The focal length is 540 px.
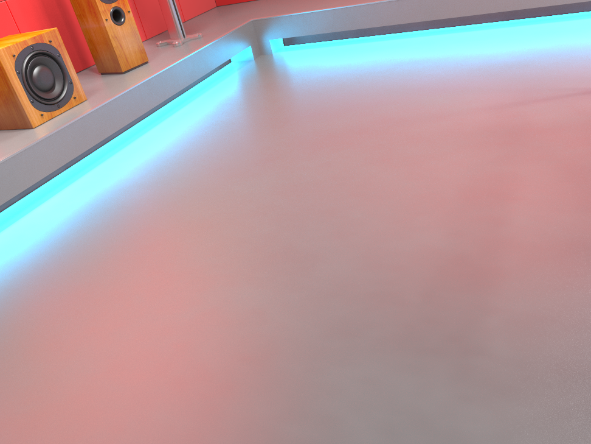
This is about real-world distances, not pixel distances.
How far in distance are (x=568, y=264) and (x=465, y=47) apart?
2.03 m

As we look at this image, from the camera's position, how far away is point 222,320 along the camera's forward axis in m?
1.41

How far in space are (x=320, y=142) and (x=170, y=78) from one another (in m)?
1.20

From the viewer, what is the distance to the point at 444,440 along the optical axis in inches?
38.5

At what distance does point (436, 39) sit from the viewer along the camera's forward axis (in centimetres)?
327

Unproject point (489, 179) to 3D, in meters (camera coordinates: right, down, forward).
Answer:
(0.62, -0.14, 1.72)

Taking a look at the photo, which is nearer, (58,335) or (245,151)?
(58,335)

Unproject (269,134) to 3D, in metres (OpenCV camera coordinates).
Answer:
(-0.12, -0.40, 2.49)

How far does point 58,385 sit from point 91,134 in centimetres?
152

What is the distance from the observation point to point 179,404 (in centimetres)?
119

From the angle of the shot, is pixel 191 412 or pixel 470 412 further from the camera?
pixel 191 412

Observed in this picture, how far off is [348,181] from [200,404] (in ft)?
3.30

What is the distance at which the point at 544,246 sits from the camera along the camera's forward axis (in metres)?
1.38

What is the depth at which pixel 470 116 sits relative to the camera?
7.14 feet

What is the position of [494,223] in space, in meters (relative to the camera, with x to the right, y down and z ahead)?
(0.56, 0.00, 1.51)

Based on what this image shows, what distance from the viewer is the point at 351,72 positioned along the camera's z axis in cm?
306

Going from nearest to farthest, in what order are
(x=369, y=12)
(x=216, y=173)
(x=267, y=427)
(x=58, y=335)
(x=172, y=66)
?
1. (x=267, y=427)
2. (x=58, y=335)
3. (x=216, y=173)
4. (x=172, y=66)
5. (x=369, y=12)

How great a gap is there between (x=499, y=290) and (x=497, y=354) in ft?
0.68

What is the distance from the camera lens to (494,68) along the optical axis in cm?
260

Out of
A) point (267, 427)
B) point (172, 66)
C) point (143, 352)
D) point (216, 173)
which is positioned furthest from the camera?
point (172, 66)

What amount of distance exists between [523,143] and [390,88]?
951 millimetres

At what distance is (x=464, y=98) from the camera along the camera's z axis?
236cm

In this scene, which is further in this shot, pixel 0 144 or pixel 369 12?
pixel 369 12
